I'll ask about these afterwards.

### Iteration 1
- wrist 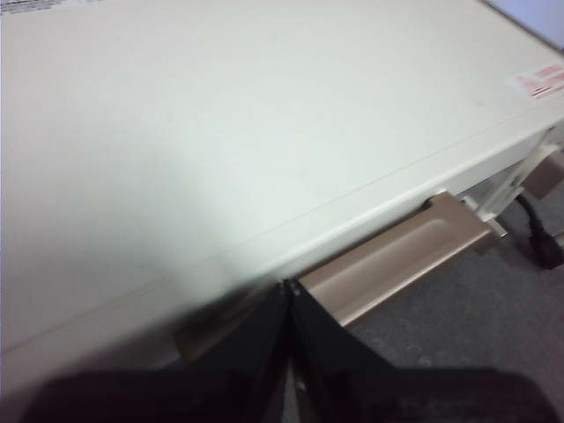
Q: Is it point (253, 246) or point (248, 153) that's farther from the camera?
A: point (248, 153)

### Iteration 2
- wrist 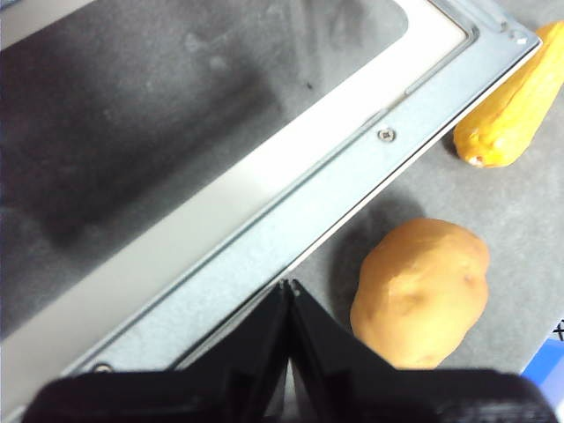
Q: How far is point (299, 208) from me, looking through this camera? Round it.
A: approximately 6 inches
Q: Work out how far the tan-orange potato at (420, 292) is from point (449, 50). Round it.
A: approximately 5 inches
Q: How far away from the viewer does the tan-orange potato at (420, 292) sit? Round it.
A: approximately 8 inches

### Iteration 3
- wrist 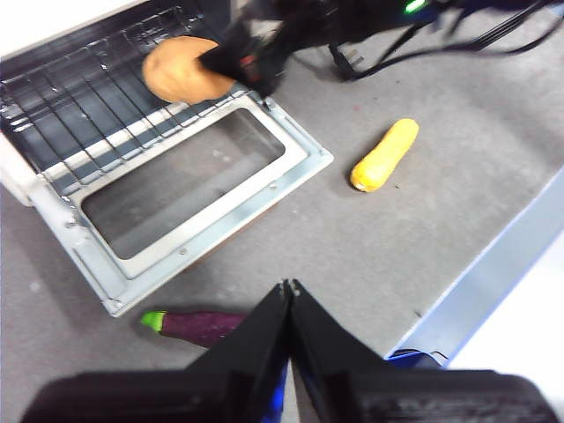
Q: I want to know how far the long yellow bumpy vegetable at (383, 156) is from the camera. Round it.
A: approximately 20 inches

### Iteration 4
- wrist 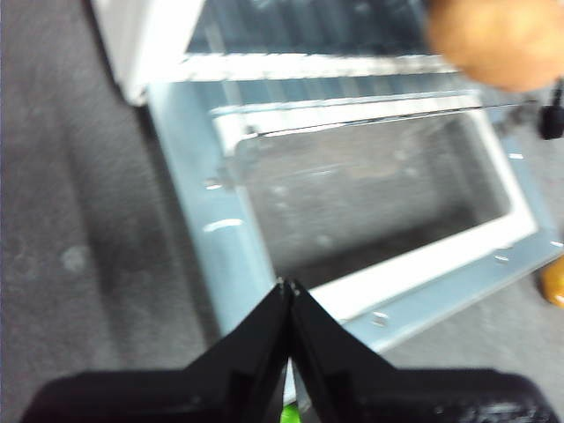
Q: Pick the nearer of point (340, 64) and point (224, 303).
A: point (224, 303)
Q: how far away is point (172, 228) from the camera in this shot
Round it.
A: approximately 9 inches
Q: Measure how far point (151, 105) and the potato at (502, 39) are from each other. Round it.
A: approximately 8 inches
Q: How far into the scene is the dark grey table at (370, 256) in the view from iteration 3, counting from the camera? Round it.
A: approximately 19 inches
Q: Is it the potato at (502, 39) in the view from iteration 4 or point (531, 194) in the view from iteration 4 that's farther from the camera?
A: point (531, 194) in the view from iteration 4
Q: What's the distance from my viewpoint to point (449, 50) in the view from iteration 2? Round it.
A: approximately 7 inches
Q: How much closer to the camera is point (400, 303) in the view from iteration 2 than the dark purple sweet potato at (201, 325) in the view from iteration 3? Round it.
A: 7 inches
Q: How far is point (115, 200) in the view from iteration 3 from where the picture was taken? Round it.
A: approximately 19 inches
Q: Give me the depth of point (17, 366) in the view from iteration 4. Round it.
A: approximately 7 inches
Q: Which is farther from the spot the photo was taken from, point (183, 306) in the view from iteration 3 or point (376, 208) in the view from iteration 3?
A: point (376, 208) in the view from iteration 3
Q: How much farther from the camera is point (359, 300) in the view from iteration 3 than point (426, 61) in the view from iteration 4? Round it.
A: 6 inches
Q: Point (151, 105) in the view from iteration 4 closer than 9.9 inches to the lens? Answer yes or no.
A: yes
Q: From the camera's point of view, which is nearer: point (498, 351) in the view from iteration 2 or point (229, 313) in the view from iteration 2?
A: point (229, 313) in the view from iteration 2
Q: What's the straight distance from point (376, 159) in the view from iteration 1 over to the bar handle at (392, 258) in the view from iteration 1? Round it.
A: approximately 2 inches
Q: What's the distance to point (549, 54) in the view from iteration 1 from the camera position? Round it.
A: approximately 10 inches
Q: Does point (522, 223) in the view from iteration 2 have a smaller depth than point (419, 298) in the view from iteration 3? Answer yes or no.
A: yes
